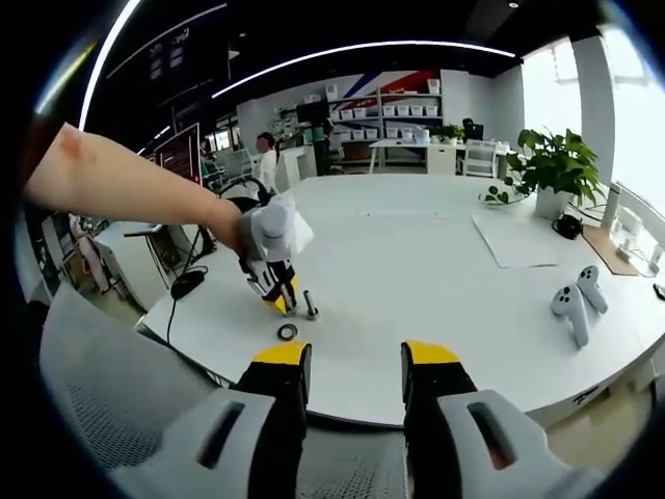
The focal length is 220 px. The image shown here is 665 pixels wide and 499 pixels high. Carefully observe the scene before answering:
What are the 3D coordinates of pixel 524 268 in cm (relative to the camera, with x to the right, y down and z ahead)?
(40.7, 4.9, 38.6)

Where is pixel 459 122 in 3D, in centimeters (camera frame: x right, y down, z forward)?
(262.6, -295.7, 406.9)

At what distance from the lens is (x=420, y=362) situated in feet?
0.278

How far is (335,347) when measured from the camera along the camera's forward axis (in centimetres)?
30.6

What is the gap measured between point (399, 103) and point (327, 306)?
551.0cm

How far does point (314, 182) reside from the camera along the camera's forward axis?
3.894 ft

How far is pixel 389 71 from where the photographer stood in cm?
405.7

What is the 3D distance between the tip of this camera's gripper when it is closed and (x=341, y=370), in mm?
186

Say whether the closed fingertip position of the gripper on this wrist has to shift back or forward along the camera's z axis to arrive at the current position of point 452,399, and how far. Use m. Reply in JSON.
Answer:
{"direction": "back", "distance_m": 0.073}

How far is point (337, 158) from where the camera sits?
15.520 ft

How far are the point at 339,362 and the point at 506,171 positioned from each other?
3255mm

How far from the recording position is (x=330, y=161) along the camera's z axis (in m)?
4.611

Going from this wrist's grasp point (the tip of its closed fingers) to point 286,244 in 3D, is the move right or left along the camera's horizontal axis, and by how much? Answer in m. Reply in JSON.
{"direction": "left", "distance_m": 0.081}

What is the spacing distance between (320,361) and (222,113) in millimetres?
7173

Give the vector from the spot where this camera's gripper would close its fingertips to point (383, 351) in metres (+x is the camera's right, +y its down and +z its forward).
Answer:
(0.040, 0.097, 0.163)

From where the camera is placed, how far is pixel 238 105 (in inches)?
190.15

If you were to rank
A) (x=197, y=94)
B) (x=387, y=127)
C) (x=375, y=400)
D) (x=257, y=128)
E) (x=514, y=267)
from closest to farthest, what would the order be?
(x=375, y=400)
(x=514, y=267)
(x=197, y=94)
(x=387, y=127)
(x=257, y=128)

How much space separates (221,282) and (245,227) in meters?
0.314

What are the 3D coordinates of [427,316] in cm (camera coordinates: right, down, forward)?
(13.1, 11.4, 33.4)

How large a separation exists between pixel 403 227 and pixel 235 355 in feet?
1.719

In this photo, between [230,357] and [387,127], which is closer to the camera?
[230,357]

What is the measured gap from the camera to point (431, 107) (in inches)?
162.74

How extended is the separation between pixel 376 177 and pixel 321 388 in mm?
1072

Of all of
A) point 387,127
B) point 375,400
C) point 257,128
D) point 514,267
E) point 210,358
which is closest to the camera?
point 375,400

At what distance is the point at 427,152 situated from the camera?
2687 mm

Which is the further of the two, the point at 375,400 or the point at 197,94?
the point at 197,94
